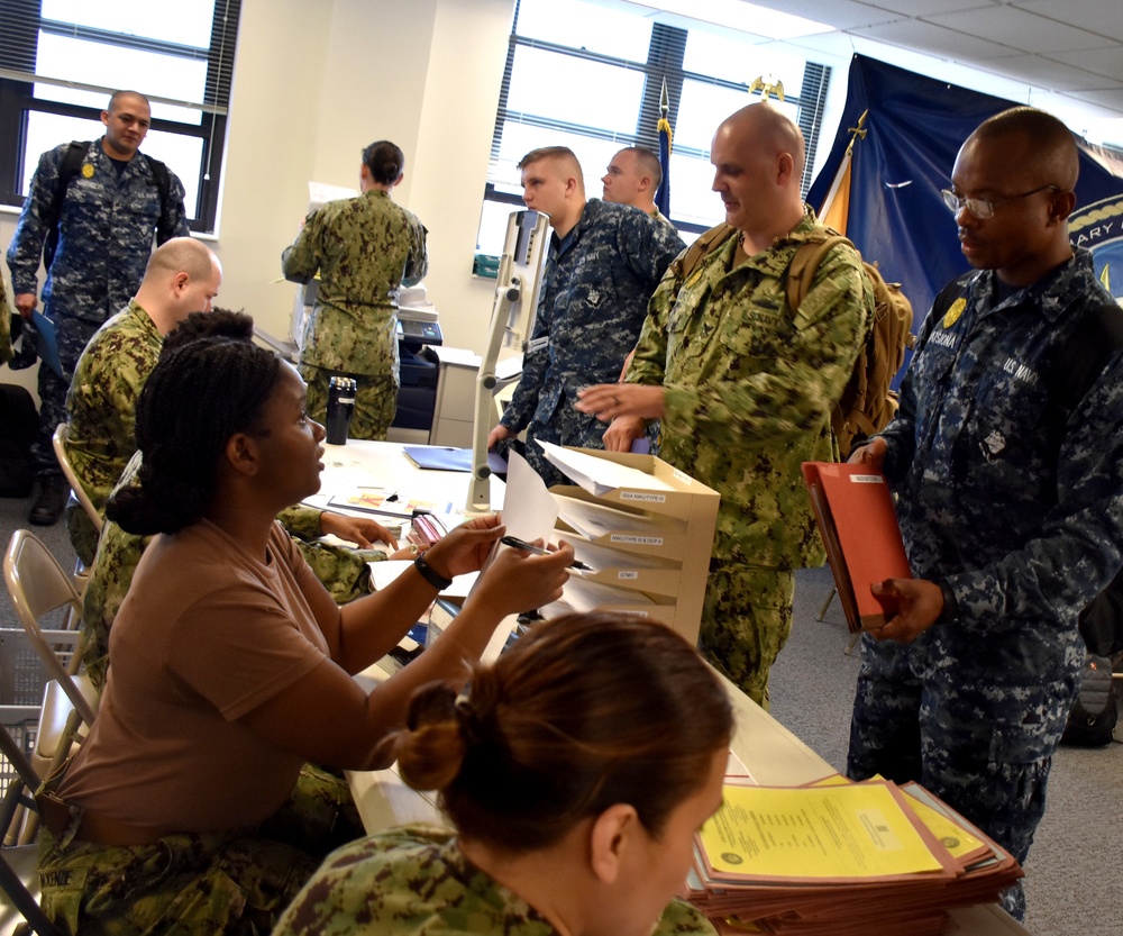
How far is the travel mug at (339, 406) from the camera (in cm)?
332.0
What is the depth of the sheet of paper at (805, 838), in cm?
118.9
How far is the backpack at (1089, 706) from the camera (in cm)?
381.4
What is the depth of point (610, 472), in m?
1.69
